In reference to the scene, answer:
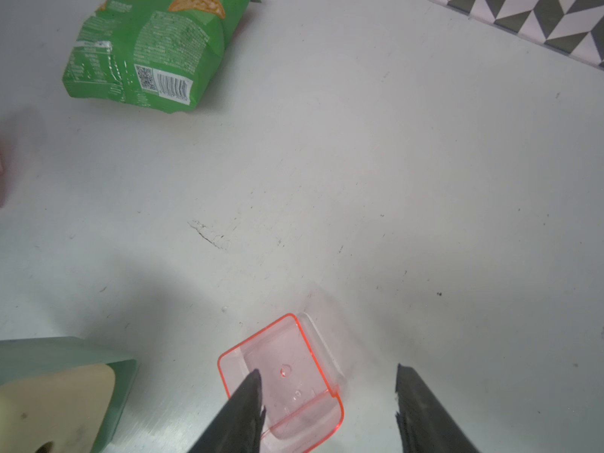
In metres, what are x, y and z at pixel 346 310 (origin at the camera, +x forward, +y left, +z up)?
(0.175, -0.032, -0.055)

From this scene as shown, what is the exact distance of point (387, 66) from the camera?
0.24m

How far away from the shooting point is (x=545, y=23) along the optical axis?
21.9cm

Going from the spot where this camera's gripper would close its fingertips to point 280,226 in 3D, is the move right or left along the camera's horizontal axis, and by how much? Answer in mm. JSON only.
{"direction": "left", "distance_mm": 23}

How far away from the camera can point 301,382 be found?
163mm

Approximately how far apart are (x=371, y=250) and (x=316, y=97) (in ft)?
0.46

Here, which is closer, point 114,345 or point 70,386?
point 70,386

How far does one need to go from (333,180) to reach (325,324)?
0.10 meters

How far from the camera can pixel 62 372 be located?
0.12m

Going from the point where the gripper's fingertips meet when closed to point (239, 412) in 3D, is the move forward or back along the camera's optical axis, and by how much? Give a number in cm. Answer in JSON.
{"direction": "back", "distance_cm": 2.3}

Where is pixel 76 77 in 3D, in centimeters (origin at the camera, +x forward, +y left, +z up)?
(22.3, 19.0, 11.7)

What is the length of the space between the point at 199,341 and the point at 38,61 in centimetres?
31.7

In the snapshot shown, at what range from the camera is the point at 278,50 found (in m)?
0.26

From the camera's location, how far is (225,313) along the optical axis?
0.18 metres

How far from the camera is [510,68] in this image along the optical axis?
0.23 metres

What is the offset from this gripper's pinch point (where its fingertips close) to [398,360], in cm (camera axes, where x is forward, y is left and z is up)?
(7.0, -5.6, -2.8)

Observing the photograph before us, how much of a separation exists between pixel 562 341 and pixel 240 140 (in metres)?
0.27

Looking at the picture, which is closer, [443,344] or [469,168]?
[443,344]

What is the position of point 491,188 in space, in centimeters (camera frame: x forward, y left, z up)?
(19.7, -15.0, 2.8)

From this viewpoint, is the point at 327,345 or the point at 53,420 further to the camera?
the point at 327,345

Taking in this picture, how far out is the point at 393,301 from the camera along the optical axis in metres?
0.17

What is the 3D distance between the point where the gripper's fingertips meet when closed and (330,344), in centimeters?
7.9

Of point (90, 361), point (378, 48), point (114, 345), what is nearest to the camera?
point (90, 361)

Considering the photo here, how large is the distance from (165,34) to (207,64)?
37 mm

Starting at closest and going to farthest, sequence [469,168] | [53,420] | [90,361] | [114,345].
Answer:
1. [53,420]
2. [90,361]
3. [114,345]
4. [469,168]

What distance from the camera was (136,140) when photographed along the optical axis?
0.23 metres

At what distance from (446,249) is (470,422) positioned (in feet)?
0.34
